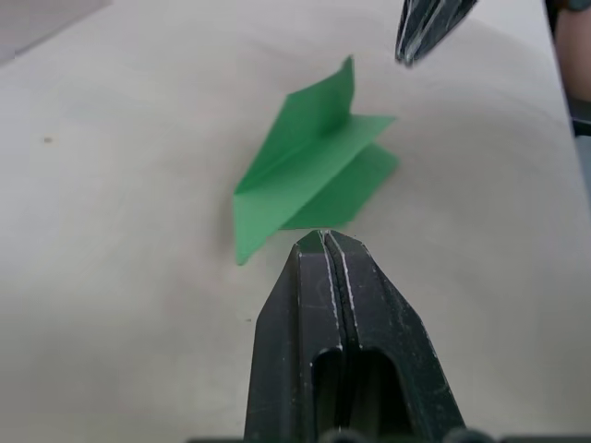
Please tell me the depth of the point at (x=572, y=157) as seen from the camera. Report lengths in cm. Looks like 30.7 cm.
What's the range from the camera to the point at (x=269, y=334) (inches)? 2.4 in, roughly.
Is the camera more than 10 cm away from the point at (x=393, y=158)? Yes
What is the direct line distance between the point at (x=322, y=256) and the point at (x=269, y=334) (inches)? Close to 0.8 in.
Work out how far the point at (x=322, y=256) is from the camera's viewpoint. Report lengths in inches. The camera is 2.9 in from the point at (x=322, y=256).
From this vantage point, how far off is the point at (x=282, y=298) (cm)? It's 6.8 cm away.
